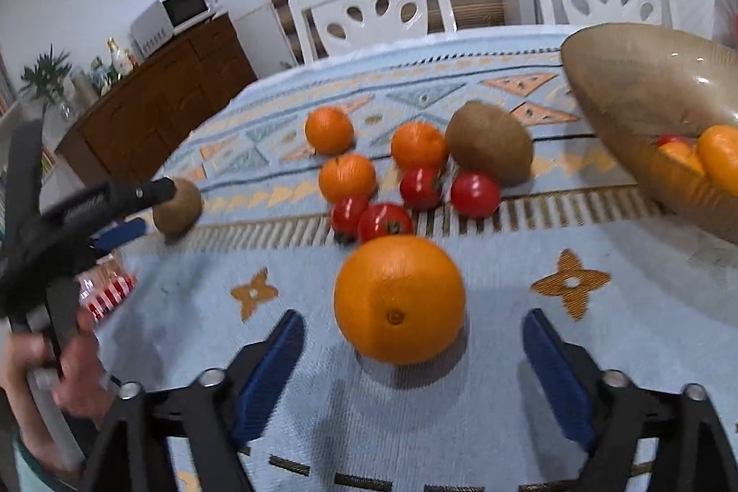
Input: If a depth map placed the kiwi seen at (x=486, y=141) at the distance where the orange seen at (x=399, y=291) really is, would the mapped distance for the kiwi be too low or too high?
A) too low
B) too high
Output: A)
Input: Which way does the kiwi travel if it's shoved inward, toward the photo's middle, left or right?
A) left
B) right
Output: A)
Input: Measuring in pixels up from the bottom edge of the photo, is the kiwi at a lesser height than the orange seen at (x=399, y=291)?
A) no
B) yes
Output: A)
